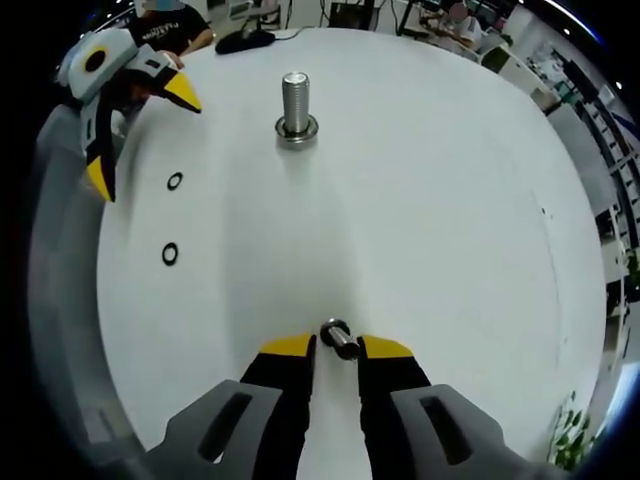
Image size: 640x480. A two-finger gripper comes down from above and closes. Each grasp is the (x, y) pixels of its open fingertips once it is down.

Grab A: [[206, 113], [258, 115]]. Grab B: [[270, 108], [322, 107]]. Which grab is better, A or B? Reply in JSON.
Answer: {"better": "B", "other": "misses"}

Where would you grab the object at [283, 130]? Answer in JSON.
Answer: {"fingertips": [[269, 112], [322, 108]]}

